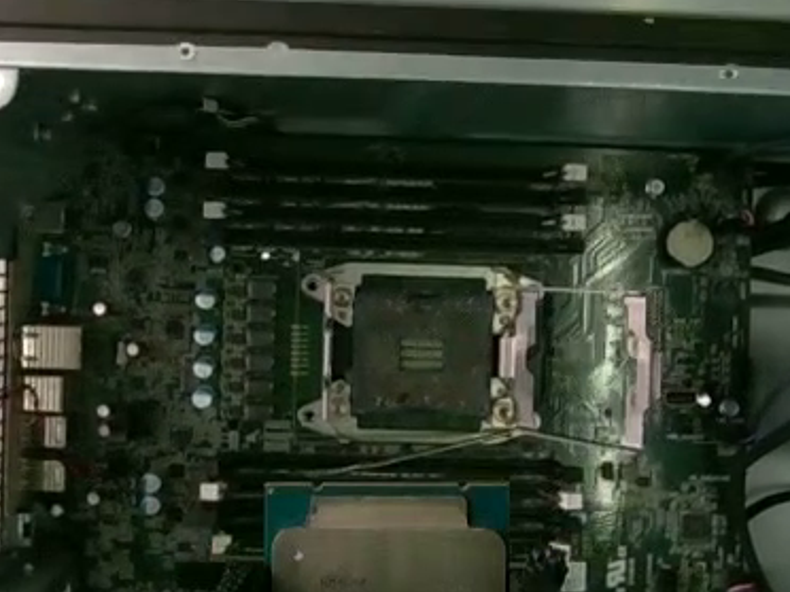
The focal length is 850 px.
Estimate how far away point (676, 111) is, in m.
0.28
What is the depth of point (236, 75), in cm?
21.3
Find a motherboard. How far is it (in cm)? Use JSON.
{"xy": [300, 308], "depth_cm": 35.9}
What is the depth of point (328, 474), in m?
0.35
